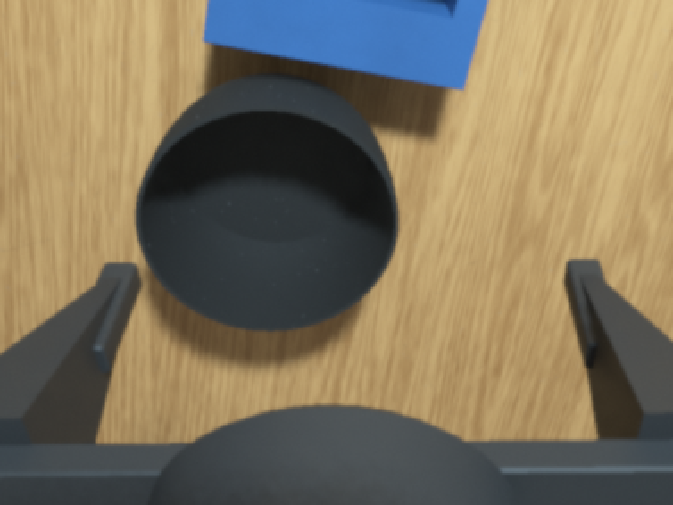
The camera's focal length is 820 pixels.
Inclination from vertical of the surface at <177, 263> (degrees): 3°
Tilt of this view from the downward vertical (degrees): 32°
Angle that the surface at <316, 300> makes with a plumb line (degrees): 2°
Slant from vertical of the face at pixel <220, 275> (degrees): 6°
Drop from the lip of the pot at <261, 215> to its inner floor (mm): 59 mm
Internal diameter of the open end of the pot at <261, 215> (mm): 104 mm
